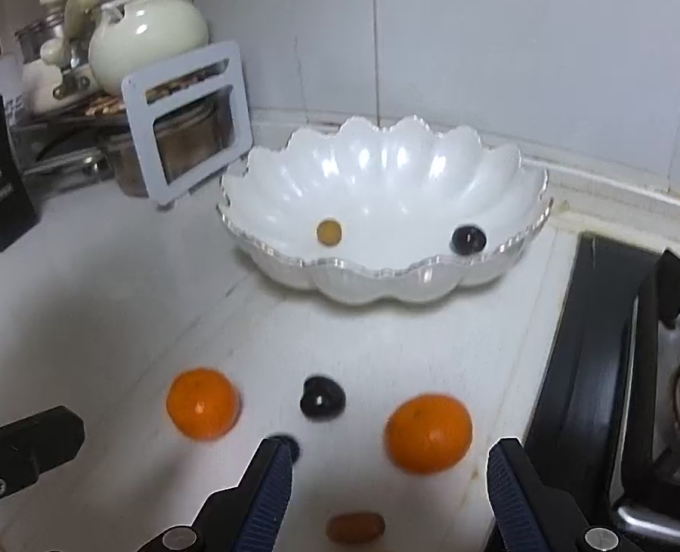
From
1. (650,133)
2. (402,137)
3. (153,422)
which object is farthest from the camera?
(402,137)

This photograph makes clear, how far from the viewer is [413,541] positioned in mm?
206

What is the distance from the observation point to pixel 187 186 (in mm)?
541

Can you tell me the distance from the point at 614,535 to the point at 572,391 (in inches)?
8.87

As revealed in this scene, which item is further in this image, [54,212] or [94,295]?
[54,212]

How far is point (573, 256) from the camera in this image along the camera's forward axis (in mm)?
389

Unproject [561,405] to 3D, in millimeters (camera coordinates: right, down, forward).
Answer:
(137, 79, 258)

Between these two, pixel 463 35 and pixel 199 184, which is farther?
pixel 199 184

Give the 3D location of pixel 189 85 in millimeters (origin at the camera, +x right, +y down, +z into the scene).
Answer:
(-184, -231, 510)

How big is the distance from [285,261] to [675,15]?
412 millimetres

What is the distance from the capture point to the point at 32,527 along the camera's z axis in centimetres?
21.7

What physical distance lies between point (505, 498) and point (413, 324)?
24.4cm

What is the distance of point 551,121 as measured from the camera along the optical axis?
43.2 centimetres

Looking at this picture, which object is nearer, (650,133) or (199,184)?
(650,133)

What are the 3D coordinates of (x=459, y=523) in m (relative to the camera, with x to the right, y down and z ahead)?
(0.060, 0.127, 0.210)

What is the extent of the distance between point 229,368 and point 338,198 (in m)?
0.227

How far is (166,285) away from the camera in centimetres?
40.6

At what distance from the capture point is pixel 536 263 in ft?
1.262

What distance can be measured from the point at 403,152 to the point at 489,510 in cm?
37.8

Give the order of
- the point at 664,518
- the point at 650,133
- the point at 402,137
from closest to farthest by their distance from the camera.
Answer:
the point at 664,518
the point at 650,133
the point at 402,137

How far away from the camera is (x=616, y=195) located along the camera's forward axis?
419 mm

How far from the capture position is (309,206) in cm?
46.1

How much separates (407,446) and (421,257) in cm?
20.0
